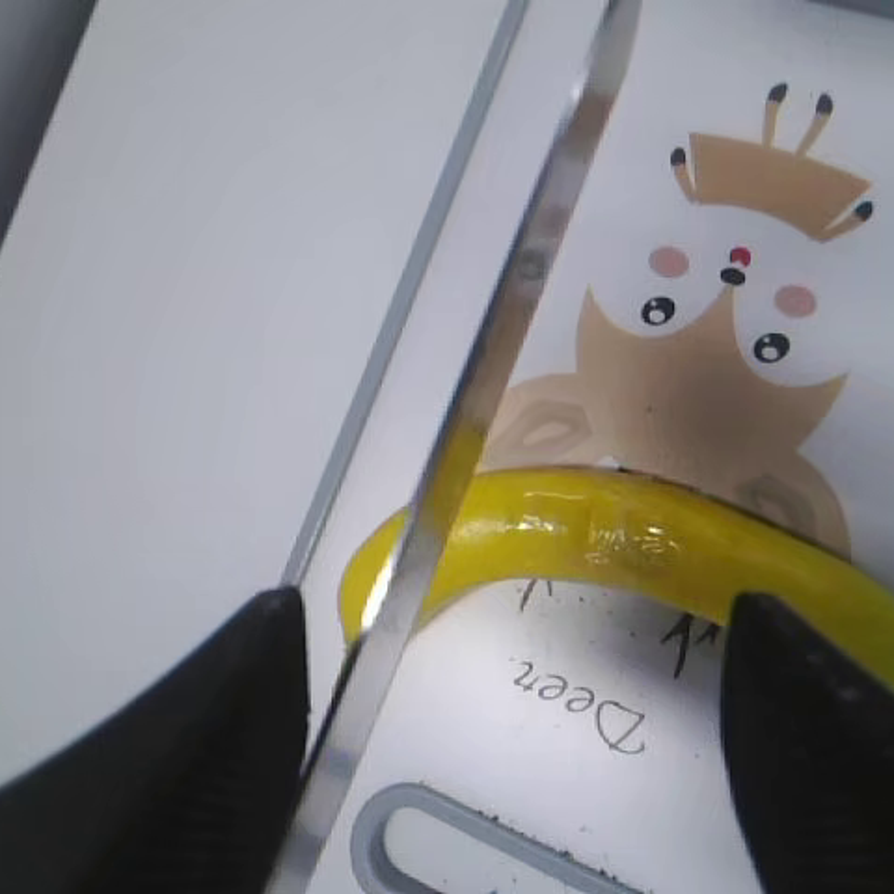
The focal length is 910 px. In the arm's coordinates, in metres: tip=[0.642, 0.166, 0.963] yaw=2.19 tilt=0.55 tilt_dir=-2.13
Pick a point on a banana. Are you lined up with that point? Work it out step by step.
Banana: pixel (641, 550)
Going straight down, the gripper lands at: (635, 602)
Error right in the image ~ 0.005 m
Error up in the image ~ 0.017 m
Image right, in the arm's axes = (cos(yaw), sin(yaw)) = (cos(2.19), sin(2.19)) = (-0.580, 0.814)
Image up, in the arm's axes = (-sin(yaw), cos(yaw)) = (-0.814, -0.580)
Move = error right * image right + error up * image up = 0.005 * (-0.580, 0.814) + 0.017 * (-0.814, -0.580) = (-0.017, -0.006) m
Goal = tip + move = (0.642, 0.166) + (-0.017, -0.006) = (0.625, 0.160) m
Length of the move = sqrt((-0.017)**2 + (-0.006)**2) = 0.018 m
Lined up (within 0.02 m)? 0.018 < 0.02, so yes
